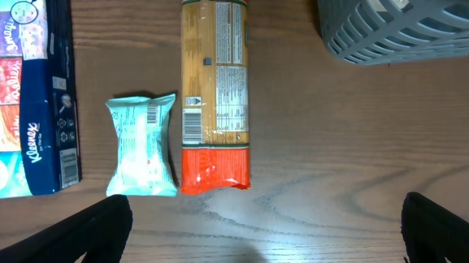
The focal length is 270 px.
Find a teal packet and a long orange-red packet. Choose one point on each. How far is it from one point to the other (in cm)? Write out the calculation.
Teal packet: at (142, 177), depth: about 31.9 cm
Long orange-red packet: at (214, 49), depth: about 31.8 cm
Gap in the image plane: about 17.8 cm
Depth gap = 31.9 - 31.8 = 0.1 cm
Straight-line distance = sqrt(gap in the image plane^2 + depth gap^2) = sqrt(17.8^2 + 0.1^2) = 17.8 cm
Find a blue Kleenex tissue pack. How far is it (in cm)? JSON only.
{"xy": [36, 127], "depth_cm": 29.4}
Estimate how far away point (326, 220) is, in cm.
35.6
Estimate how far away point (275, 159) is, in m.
0.355
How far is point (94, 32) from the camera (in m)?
0.350
